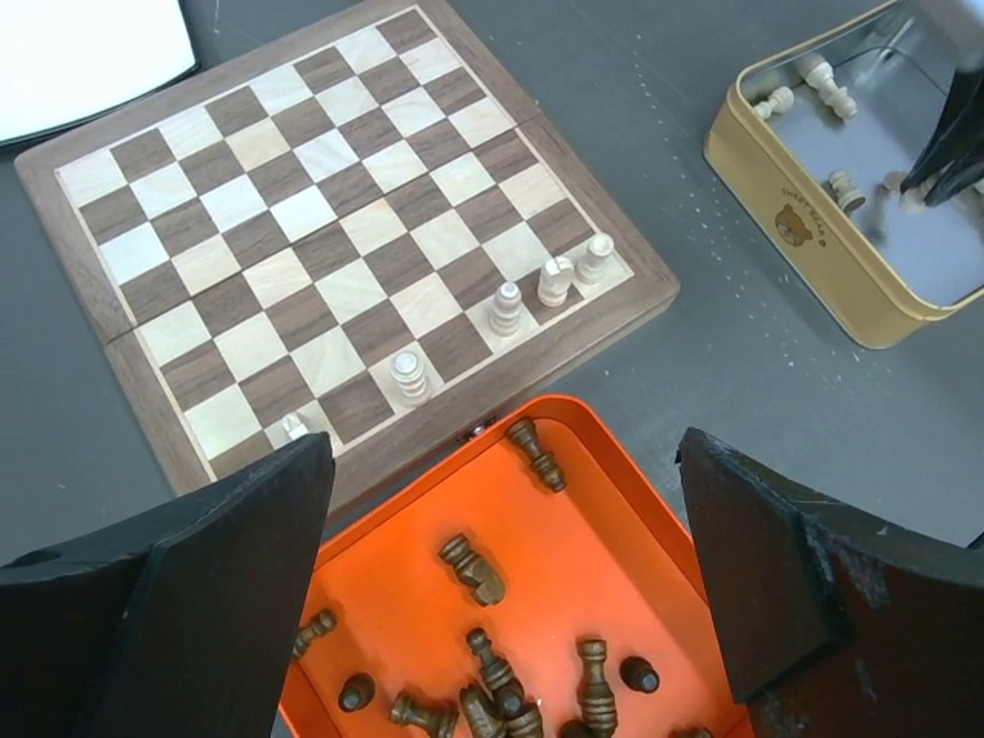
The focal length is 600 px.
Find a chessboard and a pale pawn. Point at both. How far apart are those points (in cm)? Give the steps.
Chessboard: at (315, 211), depth ≈ 34.9 cm
Pale pawn: at (558, 269), depth ≈ 30.3 cm
Gap across the image ≈ 14.3 cm
Depth gap = 34.9 − 30.3 = 4.6 cm
Straight-line distance = √(gap across the image² + depth gap²) = √(14.3² + 4.6²) = 15.0 cm
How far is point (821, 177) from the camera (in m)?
0.397
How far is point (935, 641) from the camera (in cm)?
5.9
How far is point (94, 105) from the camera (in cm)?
37.7
